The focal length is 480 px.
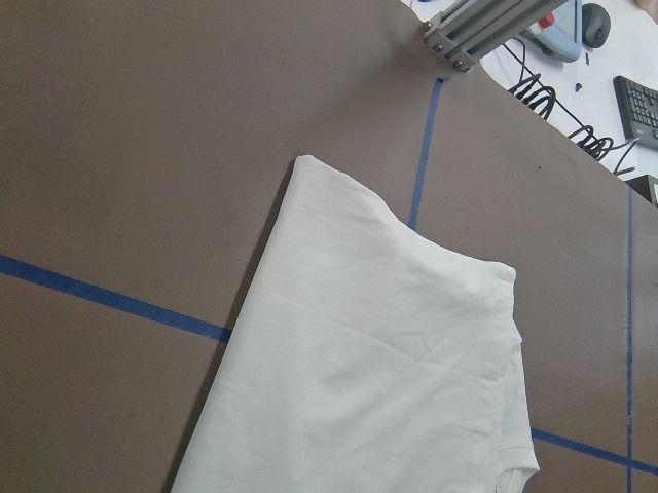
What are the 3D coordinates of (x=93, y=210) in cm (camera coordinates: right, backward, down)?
(-15.8, -32.0, -2.6)

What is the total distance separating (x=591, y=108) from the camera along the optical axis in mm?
943

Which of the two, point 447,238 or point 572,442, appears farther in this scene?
point 572,442

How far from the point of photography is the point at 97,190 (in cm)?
32.4

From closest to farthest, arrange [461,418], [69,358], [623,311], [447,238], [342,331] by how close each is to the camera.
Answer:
1. [69,358]
2. [342,331]
3. [461,418]
4. [447,238]
5. [623,311]

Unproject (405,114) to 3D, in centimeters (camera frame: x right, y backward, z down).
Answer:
(8.0, -50.2, -14.2)

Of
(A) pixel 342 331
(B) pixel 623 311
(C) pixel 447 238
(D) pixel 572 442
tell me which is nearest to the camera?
(A) pixel 342 331

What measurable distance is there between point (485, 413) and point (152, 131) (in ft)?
1.271

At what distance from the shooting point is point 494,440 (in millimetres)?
457

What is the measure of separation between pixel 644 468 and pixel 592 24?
2.736 feet

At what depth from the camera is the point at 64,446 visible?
28.4 cm

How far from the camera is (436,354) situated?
17.75 inches

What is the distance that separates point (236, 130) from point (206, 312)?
0.150m

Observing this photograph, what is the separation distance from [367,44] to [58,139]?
31.3 cm

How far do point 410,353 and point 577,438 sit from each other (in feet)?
0.865

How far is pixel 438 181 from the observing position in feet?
1.668

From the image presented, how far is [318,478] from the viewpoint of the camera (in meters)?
0.364

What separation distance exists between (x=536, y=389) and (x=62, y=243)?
18.86 inches

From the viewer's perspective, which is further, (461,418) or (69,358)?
(461,418)

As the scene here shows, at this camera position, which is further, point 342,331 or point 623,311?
point 623,311

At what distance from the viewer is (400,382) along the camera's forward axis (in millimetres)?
422

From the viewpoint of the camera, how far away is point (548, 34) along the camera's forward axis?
85.3 cm

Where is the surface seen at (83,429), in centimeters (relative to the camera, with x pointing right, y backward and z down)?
(-15.0, -29.1, 11.0)
